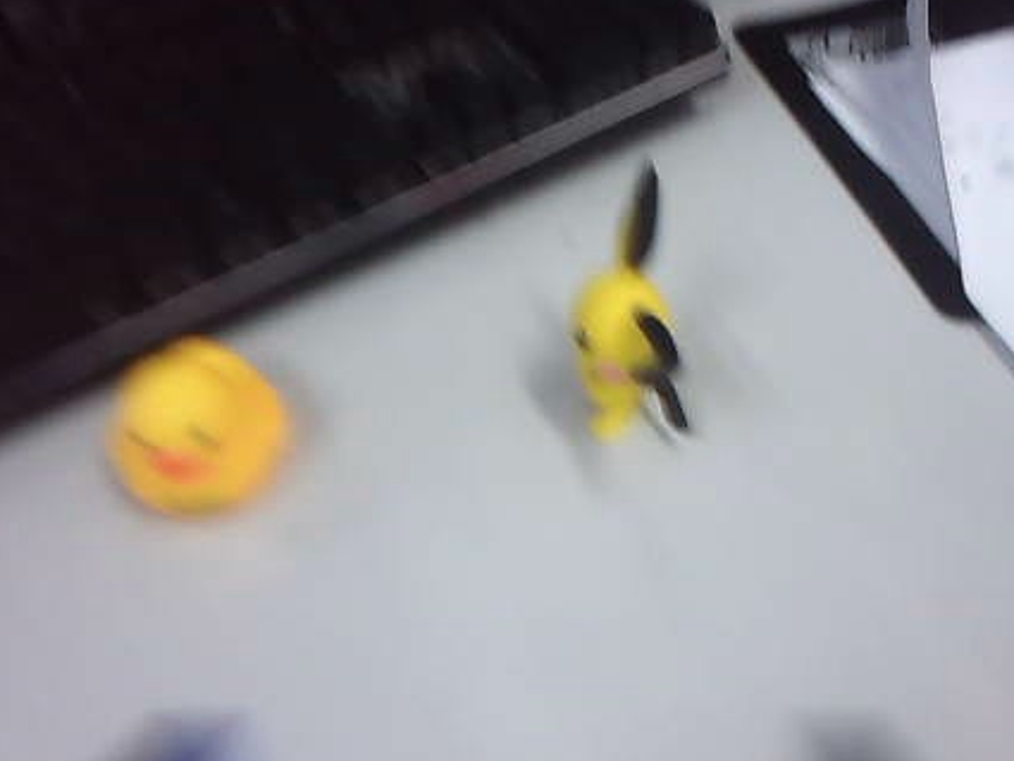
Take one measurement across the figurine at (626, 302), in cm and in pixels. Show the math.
Physical span: about 2.4 cm
Edge pixels: (577, 308), (662, 298)
Apparent span = sqrt((662 - 577)^2 + (308 - 298)^2) = 86 px
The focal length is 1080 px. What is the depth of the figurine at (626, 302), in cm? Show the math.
Depth = focal length * physical span / apparent span = 1080 * 2.4 / 86 = 30.1 cm
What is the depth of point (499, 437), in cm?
32.5
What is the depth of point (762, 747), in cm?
25.9
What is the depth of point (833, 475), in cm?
31.8
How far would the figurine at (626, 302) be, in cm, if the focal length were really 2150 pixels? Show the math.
Depth = focal length * physical span / apparent span = 2150 * 2.4 / 86 = 60.0 cm
